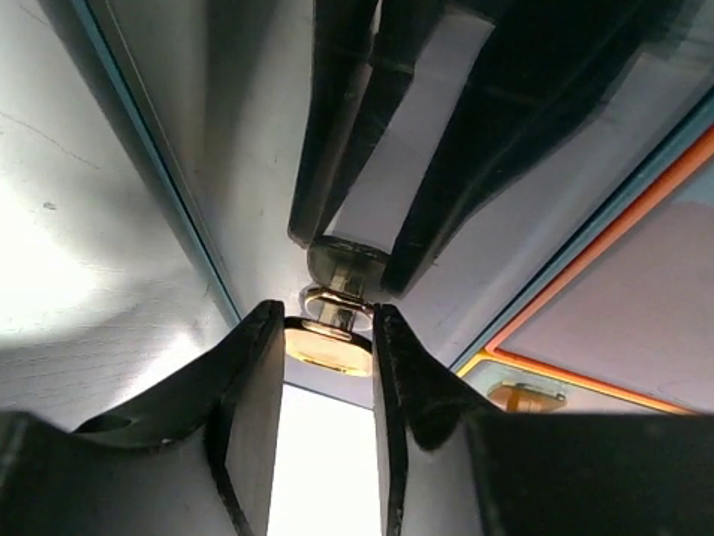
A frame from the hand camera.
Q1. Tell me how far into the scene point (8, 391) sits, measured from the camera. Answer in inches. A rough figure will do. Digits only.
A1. 4

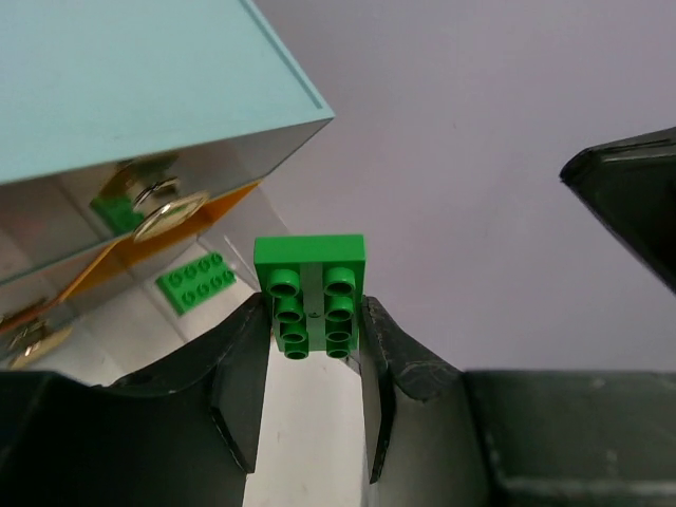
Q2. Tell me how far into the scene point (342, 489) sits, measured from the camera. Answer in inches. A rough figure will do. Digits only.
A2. 17

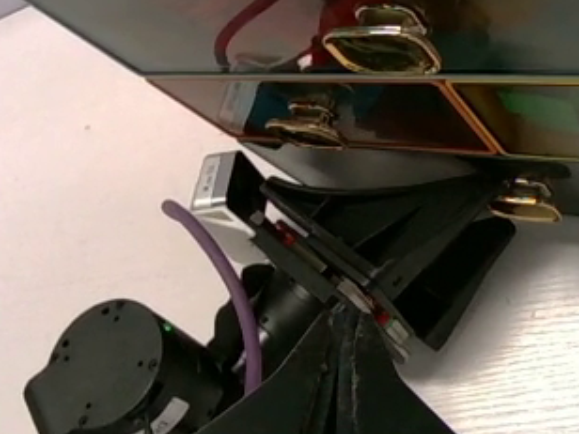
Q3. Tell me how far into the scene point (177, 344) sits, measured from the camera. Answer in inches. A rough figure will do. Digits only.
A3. 12

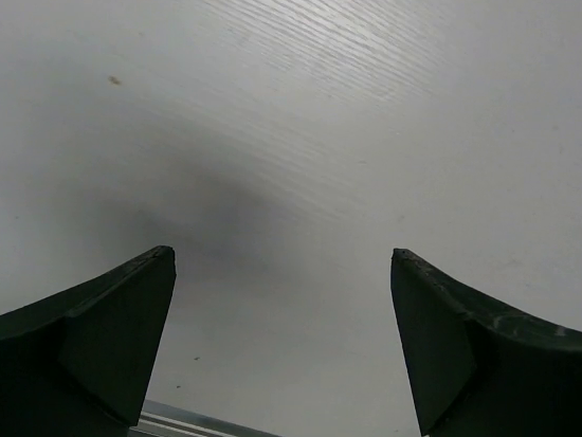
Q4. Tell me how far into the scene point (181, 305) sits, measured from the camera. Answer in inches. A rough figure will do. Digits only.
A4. 11

